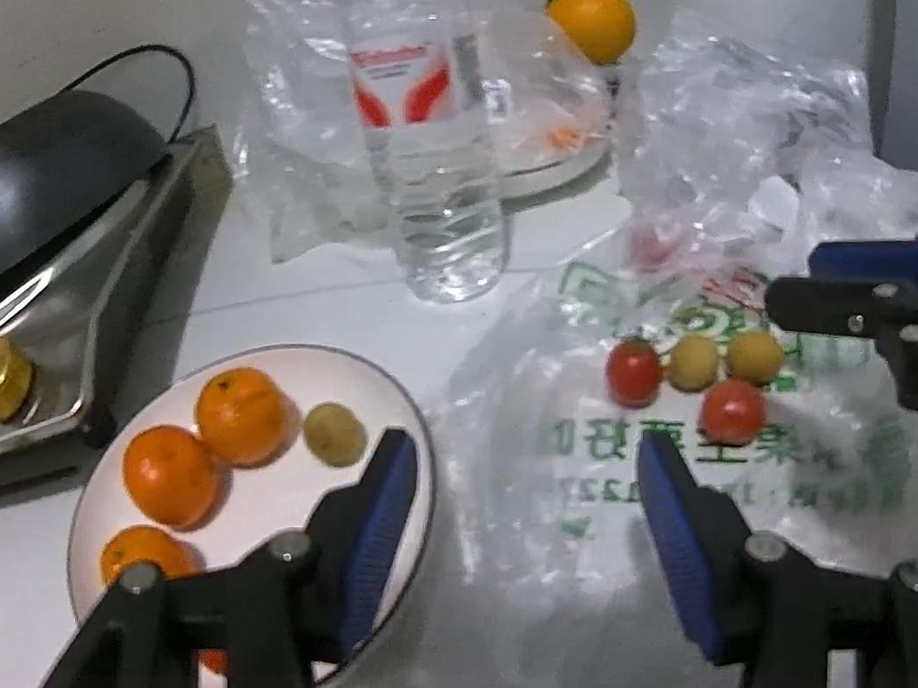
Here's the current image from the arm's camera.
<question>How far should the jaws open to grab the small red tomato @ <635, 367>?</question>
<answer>1.0 inches</answer>
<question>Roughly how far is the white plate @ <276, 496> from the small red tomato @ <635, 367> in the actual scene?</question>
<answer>6.5 inches</answer>
